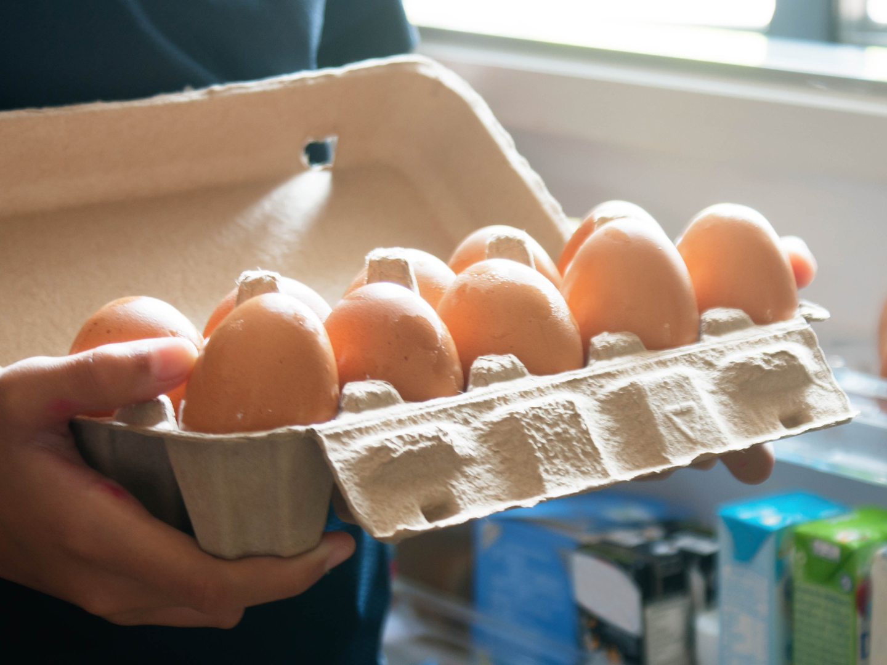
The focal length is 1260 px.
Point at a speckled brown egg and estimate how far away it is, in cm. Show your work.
Position in the image: (262, 370)
Opposite edges: (181, 419), (324, 332)
Size in pixels = √((324 - 181)² + (419 - 332)²) = 167 px
True size ≈ 5.1 cm
Distance = focal length × true size / size in pixels = 1260 × 5.1 / 167 = 38.5 cm
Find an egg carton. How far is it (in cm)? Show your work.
Position in the image: (490, 436)
Opposite edges: (101, 468), (830, 378)
Size in pixels = √((830 - 101)² + (468 - 378)²) = 735 px
True size ≈ 23.3 cm
Distance = focal length × true size / size in pixels = 1260 × 23.3 / 735 = 39.9 cm
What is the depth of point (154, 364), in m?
0.38
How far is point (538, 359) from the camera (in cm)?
43.1
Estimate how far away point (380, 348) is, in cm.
40.5
